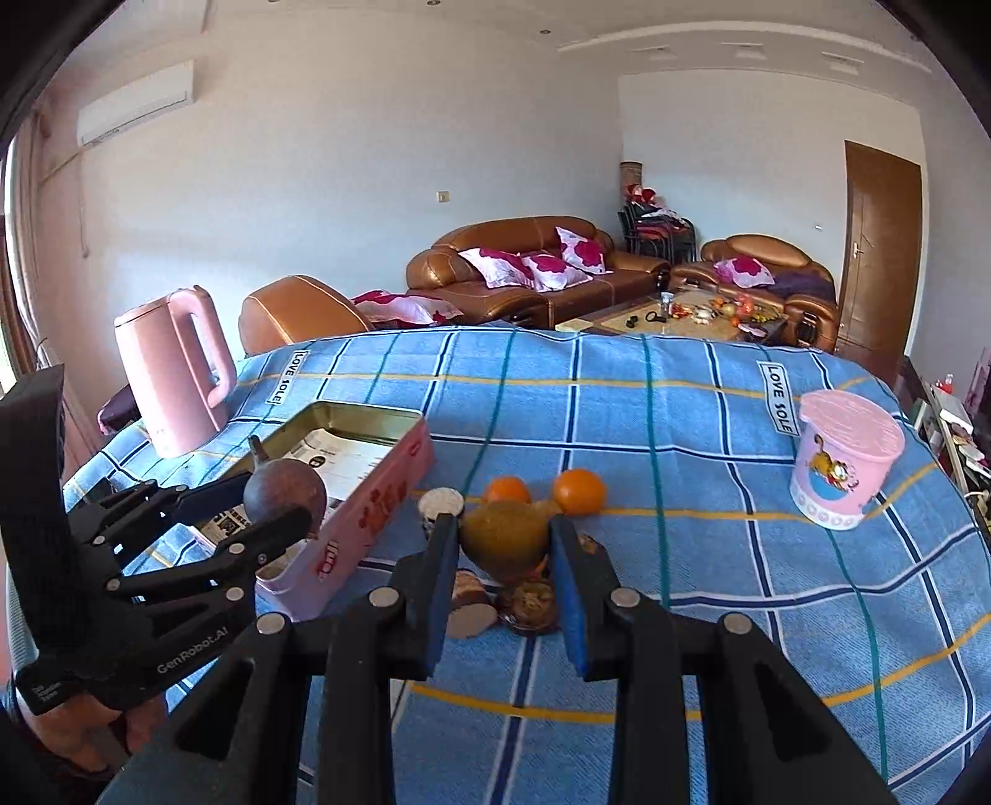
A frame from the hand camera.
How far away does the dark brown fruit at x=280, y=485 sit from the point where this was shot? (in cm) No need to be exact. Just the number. 17
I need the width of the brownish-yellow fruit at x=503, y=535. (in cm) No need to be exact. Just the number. 3
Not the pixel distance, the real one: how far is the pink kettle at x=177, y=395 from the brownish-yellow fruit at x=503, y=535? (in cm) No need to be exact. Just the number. 51
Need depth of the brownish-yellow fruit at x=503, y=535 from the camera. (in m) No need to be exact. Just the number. 0.11
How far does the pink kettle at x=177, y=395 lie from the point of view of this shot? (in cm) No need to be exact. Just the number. 37
